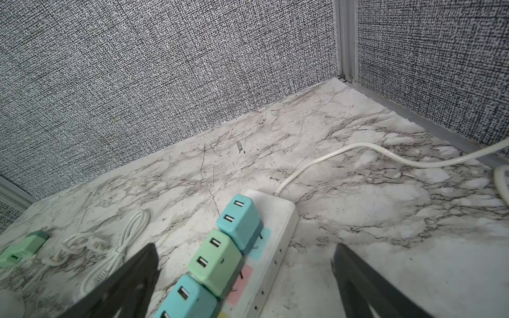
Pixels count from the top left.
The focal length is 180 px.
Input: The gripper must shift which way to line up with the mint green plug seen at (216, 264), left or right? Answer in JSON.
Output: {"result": "left"}
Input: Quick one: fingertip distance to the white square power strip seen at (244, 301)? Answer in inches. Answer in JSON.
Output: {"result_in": 4.2}
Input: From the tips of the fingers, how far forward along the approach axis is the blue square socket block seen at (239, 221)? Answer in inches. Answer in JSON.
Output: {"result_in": 2.7}
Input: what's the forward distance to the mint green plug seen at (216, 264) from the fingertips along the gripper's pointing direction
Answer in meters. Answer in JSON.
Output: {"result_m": 0.037}
